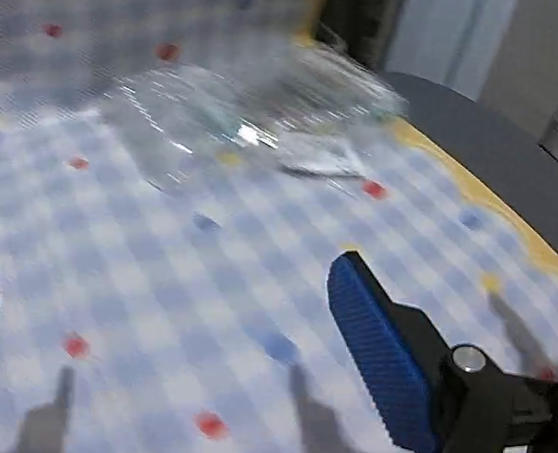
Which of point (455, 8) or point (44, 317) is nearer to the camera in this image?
point (44, 317)

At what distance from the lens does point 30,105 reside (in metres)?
0.30

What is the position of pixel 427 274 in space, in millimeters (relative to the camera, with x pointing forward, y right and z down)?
(268, 88, 30)

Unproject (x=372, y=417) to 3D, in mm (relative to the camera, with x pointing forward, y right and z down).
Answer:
(197, 45, 86)

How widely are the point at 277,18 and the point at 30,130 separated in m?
0.23

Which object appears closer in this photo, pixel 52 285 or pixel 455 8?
pixel 52 285

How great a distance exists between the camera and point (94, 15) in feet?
0.92

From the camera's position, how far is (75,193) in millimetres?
242

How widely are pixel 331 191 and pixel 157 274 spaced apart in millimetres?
131

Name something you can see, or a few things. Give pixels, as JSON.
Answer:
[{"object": "clear plastic wrapper", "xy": [255, 123]}]

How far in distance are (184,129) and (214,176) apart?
2.04 inches

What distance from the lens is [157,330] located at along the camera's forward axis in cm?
19.9

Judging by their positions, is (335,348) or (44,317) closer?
(44,317)

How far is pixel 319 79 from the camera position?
0.37 meters

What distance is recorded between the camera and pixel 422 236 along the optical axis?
0.950ft

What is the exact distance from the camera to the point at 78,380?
0.17 metres

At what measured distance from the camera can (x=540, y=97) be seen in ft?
2.66

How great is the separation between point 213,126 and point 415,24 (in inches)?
19.79
